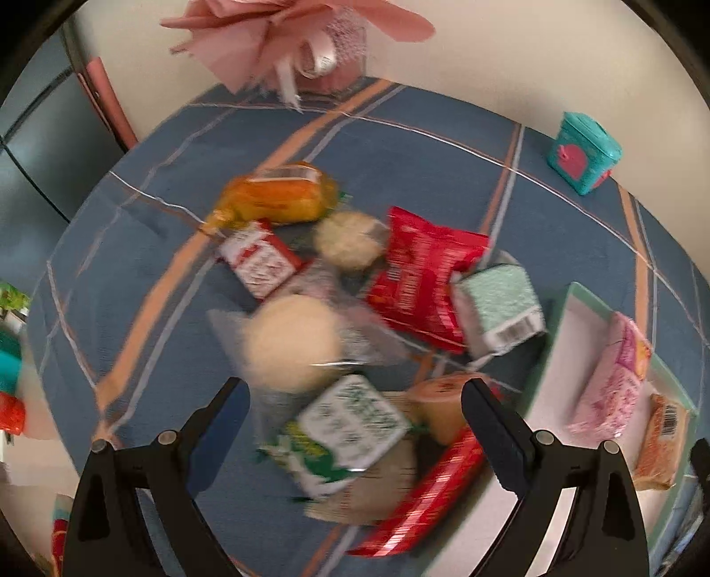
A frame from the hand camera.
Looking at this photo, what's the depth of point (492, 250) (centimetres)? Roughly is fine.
21 centimetres
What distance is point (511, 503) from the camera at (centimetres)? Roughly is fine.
13 centimetres
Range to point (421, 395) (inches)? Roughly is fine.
6 inches
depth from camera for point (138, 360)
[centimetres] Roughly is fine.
18 centimetres
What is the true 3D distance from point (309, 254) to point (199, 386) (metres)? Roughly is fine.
0.13 metres
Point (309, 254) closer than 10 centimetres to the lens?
no
